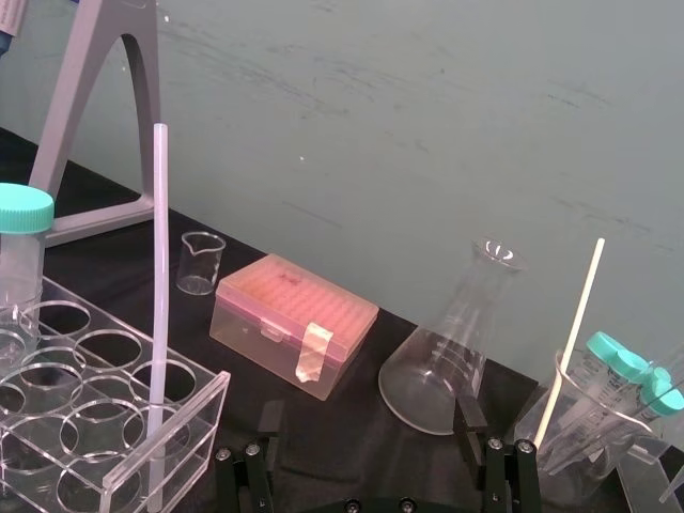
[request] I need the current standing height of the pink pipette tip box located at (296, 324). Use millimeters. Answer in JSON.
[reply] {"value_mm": 56}
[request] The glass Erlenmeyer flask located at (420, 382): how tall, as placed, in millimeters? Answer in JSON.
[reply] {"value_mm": 148}
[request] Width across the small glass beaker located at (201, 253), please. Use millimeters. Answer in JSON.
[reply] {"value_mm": 33}
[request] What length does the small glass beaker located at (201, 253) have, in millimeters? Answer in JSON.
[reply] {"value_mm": 59}
